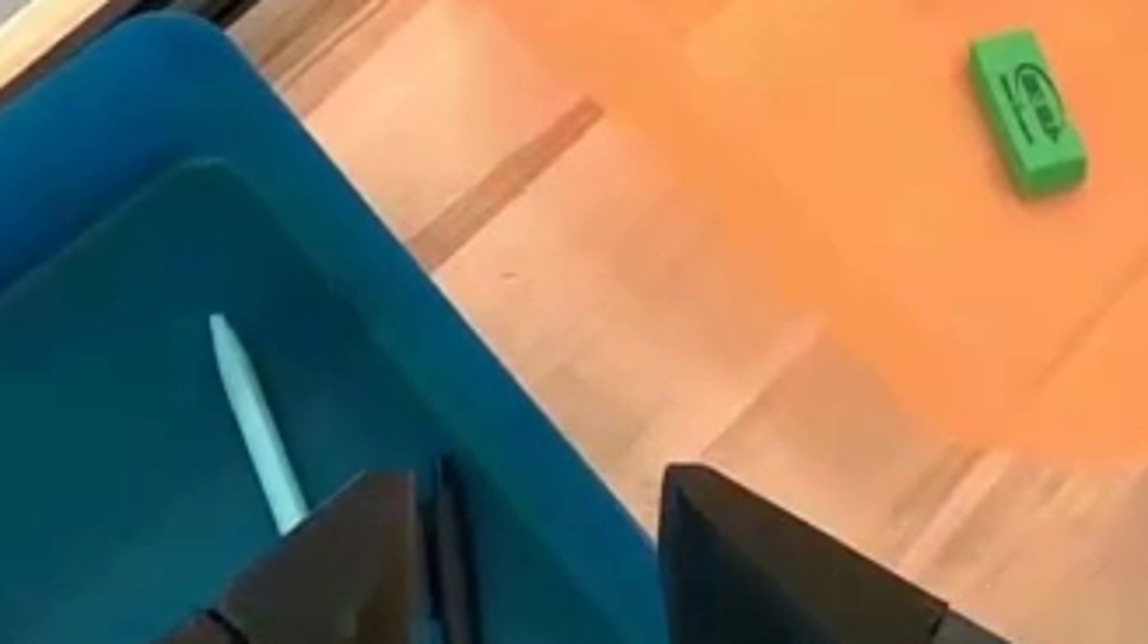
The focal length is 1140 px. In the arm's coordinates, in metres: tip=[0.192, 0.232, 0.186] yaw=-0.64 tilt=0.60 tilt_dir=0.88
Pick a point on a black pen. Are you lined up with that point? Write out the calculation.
Black pen: pixel (456, 607)
Where the gripper would land if lowered straight down: (472, 579)
Offset right in the picture ≈ -0.004 m
Offset up in the picture ≈ -0.007 m
Picture right, in the arm's axes = (cos(yaw), sin(yaw)) = (cos(-0.64), sin(-0.64)) = (0.802, -0.597)
Picture up, in the arm's axes = (-sin(yaw), cos(yaw)) = (0.597, 0.802)
Move = offset right × picture right + offset up × picture up = -0.004 × (0.802, -0.597) + (-0.007) × (0.597, 0.802) = (-0.007, -0.003) m
Target = tip + move = (0.192, 0.232) + (-0.007, -0.003) = (0.185, 0.229) m
Length of the move = √((-0.007)² + (-0.003)²) = 0.008 m
Lined up (within 0.02 m)? 0.008 < 0.02, so yes
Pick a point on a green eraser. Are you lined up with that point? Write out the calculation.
Green eraser: pixel (1016, 85)
Where the gripper would land if lowered straight down: (472, 579)
Offset right in the picture ≈ 0.163 m
Offset up in the picture ≈ 0.141 m
Picture right, in the arm's axes = (cos(yaw), sin(yaw)) = (cos(-0.64), sin(-0.64)) = (0.802, -0.597)
Picture up, in the arm's axes = (-sin(yaw), cos(yaw)) = (0.597, 0.802)
Move = offset right × picture right + offset up × picture up = 0.163 × (0.802, -0.597) + 0.141 × (0.597, 0.802) = (0.215, 0.016) m
Target = tip + move = (0.192, 0.232) + (0.215, 0.016) = (0.407, 0.248) m
Length of the move = √(0.215² + 0.016²) = 0.216 m
Lined up (within 0.02 m)? 0.216 ≥ 0.02, so no
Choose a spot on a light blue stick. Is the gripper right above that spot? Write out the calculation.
Light blue stick: pixel (246, 400)
Where the gripper would land if lowered straight down: (472, 579)
Offset right in the picture ≈ -0.060 m
Offset up in the picture ≈ 0.047 m
Picture right, in the arm's axes = (cos(yaw), sin(yaw)) = (cos(-0.64), sin(-0.64)) = (0.802, -0.597)
Picture up, in the arm's axes = (-sin(yaw), cos(yaw)) = (0.597, 0.802)
Move = offset right × picture right + offset up × picture up = -0.060 × (0.802, -0.597) + 0.047 × (0.597, 0.802) = (-0.020, 0.074) m
Target = tip + move = (0.192, 0.232) + (-0.020, 0.074) = (0.172, 0.306) m
Length of the move = √((-0.020)² + 0.074²) = 0.077 m
Lined up (within 0.02 m)? 0.077 ≥ 0.02, so no
